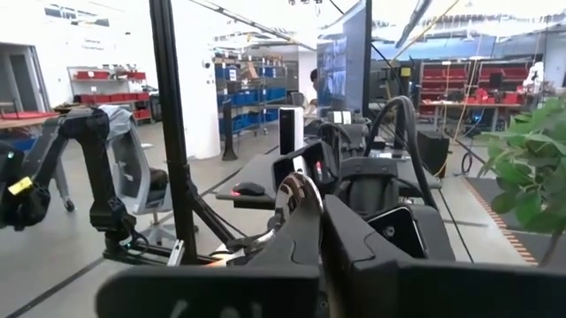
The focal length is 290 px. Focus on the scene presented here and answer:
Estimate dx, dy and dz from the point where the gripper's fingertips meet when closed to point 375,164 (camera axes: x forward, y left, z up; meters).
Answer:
(0.187, -0.081, 0.015)

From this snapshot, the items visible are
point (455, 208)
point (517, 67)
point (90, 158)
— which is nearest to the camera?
point (90, 158)

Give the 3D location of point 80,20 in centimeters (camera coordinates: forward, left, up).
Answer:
(422.8, 309.9, 210.6)

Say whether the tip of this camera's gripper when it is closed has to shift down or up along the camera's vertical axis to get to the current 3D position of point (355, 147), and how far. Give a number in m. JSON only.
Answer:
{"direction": "up", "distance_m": 0.040}

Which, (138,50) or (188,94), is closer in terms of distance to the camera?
(188,94)

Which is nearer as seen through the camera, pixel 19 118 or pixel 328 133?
pixel 328 133

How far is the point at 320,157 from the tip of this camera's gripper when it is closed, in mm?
147

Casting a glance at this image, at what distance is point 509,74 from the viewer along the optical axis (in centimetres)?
389.0

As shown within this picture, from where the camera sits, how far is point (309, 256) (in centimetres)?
6.3

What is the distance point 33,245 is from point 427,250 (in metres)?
3.023

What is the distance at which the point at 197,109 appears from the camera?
4076 millimetres

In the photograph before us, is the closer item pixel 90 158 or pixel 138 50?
pixel 90 158

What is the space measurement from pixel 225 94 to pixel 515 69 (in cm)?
412.3

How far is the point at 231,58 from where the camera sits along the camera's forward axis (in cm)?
450.4

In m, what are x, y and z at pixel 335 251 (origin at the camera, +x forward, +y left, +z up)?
(0.078, -0.013, -0.025)

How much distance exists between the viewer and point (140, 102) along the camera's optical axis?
456.0 centimetres

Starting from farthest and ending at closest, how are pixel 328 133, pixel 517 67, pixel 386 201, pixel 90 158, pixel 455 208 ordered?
pixel 517 67
pixel 455 208
pixel 90 158
pixel 328 133
pixel 386 201

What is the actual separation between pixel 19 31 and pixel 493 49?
6.545 metres

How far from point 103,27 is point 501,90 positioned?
5.962 m

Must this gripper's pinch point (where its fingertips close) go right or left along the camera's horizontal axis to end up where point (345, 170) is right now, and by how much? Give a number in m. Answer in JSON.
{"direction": "right", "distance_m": 0.050}

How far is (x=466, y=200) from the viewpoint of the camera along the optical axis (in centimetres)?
293.1

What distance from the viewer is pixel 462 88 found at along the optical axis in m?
4.107

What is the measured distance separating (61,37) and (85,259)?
379.1cm

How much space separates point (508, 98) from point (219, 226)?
472.0 centimetres

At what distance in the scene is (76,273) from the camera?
1929 mm

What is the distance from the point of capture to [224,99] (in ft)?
14.526

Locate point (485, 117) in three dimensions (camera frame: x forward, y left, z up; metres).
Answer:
(4.106, -2.886, 0.643)
